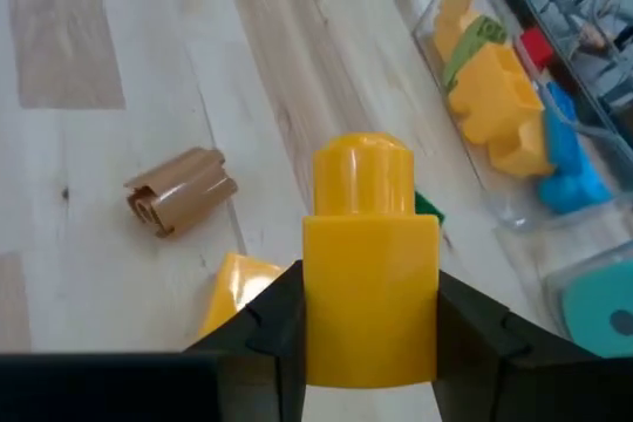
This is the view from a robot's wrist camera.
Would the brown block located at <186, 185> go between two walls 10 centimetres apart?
yes
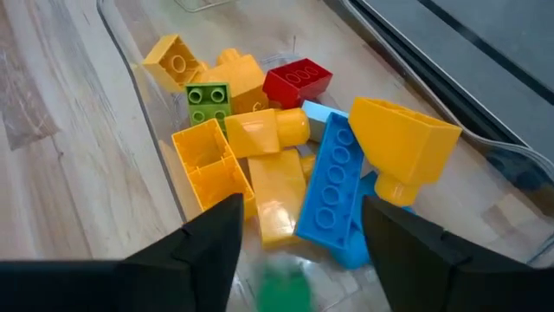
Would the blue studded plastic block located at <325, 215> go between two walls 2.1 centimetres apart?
no
